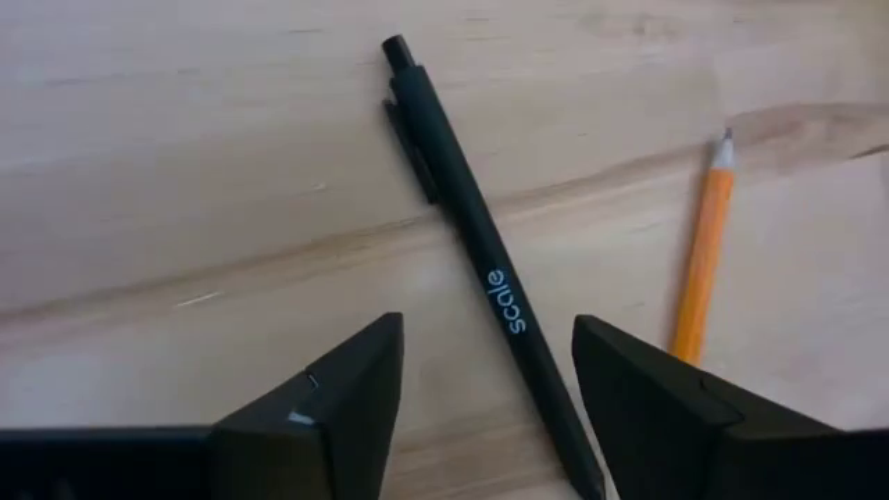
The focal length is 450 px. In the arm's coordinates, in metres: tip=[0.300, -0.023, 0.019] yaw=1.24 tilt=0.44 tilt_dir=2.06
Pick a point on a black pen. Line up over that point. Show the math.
Black pen: at (418, 118)
Going straight down, the gripper lands at: (466, 321)
Gap right in the picture ≈ -0.014 m
Gap up in the picture ≈ 0.054 m
Picture right, in the arm's axes = (cos(yaw), sin(yaw)) = (cos(1.24), sin(1.24)) = (0.325, 0.946)
Picture up, in the arm's axes = (-sin(yaw), cos(yaw)) = (-0.946, 0.325)
Move = gap right × picture right + gap up × picture up = -0.014 × (0.325, 0.946) + 0.054 × (-0.946, 0.325) = (-0.056, 0.004) m
Target = tip + move = (0.300, -0.023) + (-0.056, 0.004) = (0.244, -0.019) m
Distance to move = √((-0.056)² + 0.004²) = 0.056 m
Lined up before moving (within 0.02 m)? 0.056 ≥ 0.02, so no
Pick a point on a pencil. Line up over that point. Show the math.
Pencil: at (720, 175)
Going straight down, the gripper lands at: (466, 321)
Gap right in the picture ≈ 0.083 m
Gap up in the picture ≈ 0.043 m
Picture right, in the arm's axes = (cos(yaw), sin(yaw)) = (cos(1.24), sin(1.24)) = (0.325, 0.946)
Picture up, in the arm's axes = (-sin(yaw), cos(yaw)) = (-0.946, 0.325)
Move = gap right × picture right + gap up × picture up = 0.083 × (0.325, 0.946) + 0.043 × (-0.946, 0.325) = (-0.014, 0.092) m
Target = tip + move = (0.300, -0.023) + (-0.014, 0.092) = (0.286, 0.069) m
Distance to move = √((-0.014)² + 0.092²) = 0.093 m
Lined up before moving (within 0.02 m)? 0.093 ≥ 0.02, so no
